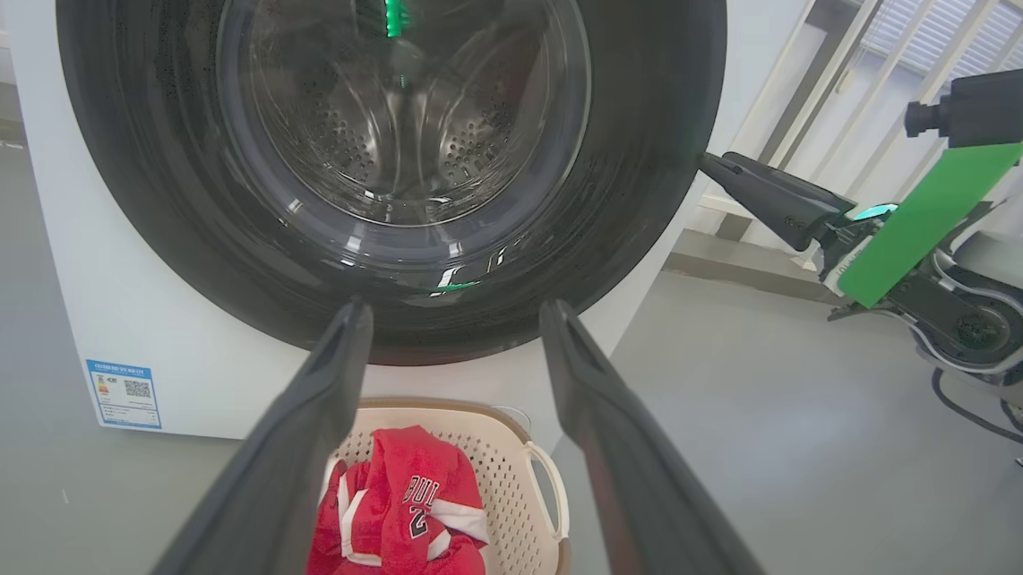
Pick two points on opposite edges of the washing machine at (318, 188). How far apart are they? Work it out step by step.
Real size ≈ 56.0 cm
Edges: (38, 188), (689, 188)
Size in pixels = 689 − 38 = 651 px
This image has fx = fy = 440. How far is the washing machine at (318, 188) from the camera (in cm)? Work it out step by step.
Depth = focal length × real size / size in pixels = 440 × 56.0 / 651 = 37.8 cm
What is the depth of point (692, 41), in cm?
31.2
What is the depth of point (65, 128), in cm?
34.0
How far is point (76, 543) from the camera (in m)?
0.443
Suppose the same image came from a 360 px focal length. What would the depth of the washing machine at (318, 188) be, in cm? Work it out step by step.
Depth = focal length × real size / size in pixels = 360 × 56.0 / 651 = 31.0 cm
